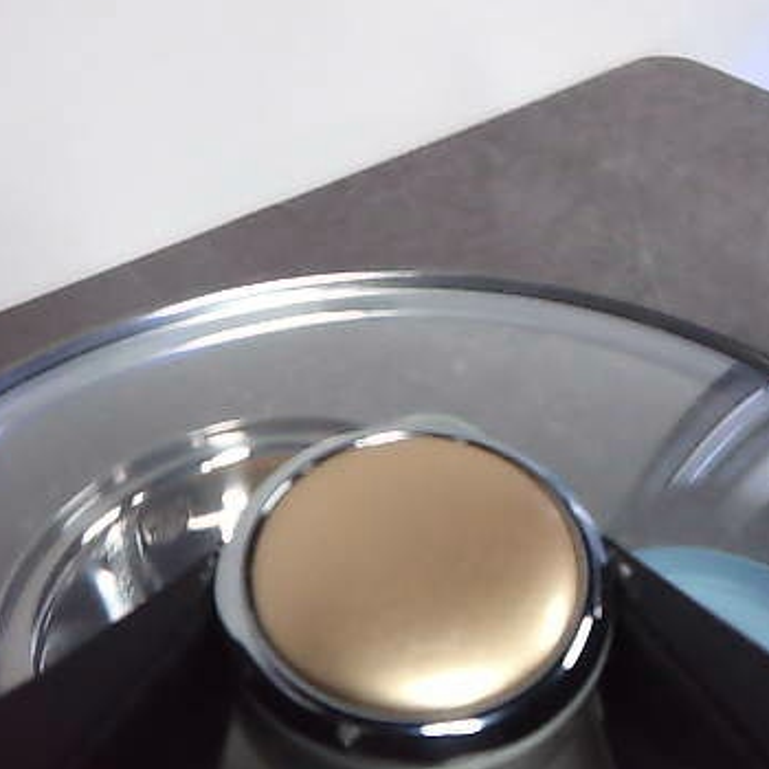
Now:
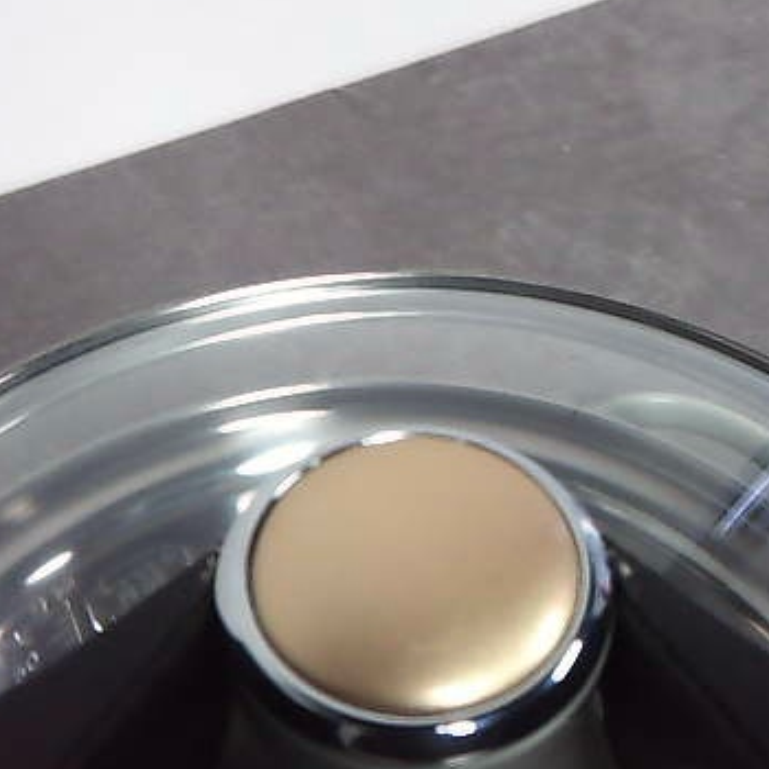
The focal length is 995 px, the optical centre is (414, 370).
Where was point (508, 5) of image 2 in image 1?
[403, 135]
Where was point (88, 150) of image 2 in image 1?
[103, 259]
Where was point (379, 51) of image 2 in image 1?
[308, 175]
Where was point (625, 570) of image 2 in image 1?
on the gripper
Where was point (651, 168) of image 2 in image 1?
[494, 257]
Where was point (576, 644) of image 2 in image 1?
moved
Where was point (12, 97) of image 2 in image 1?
[52, 229]
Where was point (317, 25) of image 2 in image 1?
[261, 162]
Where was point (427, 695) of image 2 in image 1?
moved
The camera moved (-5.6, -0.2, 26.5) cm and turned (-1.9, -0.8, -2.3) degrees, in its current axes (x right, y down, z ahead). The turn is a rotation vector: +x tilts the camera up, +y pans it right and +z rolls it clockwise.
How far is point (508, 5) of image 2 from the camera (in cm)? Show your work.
Match in image 1: (403, 135)
Lens distortion: small
With the camera's turn undone = (403, 135) rotated by (1.9, 0.8, 2.3) degrees = (427, 100)
Shift in y = 100 − 5 = 95 px
Pixels from centre = 100 − 370 = -270 px
Depth = (focal length × move down − pixels from centre × move ahead) ÷ shift = (995 × (-0.2) − (-270) × 26.5) ÷ 95 = (-199 − (-7155)) ÷ 95 = 6956 ÷ 95 = 73.2 cm
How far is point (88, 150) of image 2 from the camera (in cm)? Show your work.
Match in image 1: (103, 259)
Lens distortion: small
With the camera's turn undone = (103, 259) rotated by (1.9, 0.8, 2.3) degrees = (122, 214)
Shift in y = 214 − 150 = 64 px
Pixels from centre = 214 − 370 = -156 px
Depth = (focal length × move down − pixels from centre × move ahead) ÷ shift = (995 × (-0.2) − (-156) × 26.5) ÷ 64 = (-199 − (-4134)) ÷ 64 = 3935 ÷ 64 = 61.5 cm
